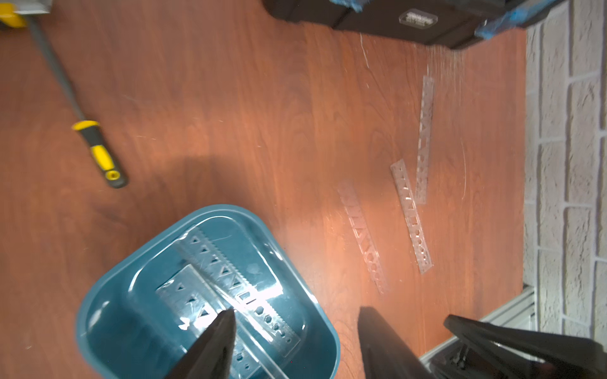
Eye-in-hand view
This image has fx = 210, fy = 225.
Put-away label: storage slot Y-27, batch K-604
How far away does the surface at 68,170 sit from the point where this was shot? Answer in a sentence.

It's about 19.9cm away.

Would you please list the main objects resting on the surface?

Blue bin, clear ruler-like strips, yellow-and-black-handled tool, black case

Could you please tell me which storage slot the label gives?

Slot Y-27

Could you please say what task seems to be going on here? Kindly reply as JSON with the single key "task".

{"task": "collecting clear rulers into a blue bin"}

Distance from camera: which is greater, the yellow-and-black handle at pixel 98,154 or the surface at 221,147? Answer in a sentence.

That's the surface at 221,147.

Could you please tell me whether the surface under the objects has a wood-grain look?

Yes, the surface has a wood-grain look.

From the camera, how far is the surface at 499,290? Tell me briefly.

Looks like 51.6cm.

